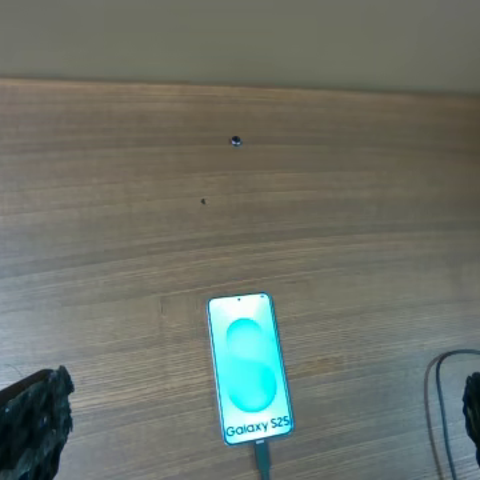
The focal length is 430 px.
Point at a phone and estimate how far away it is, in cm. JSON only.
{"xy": [252, 392], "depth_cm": 43.2}
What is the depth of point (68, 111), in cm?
50.4
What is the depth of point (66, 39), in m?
0.47
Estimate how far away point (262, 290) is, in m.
0.48
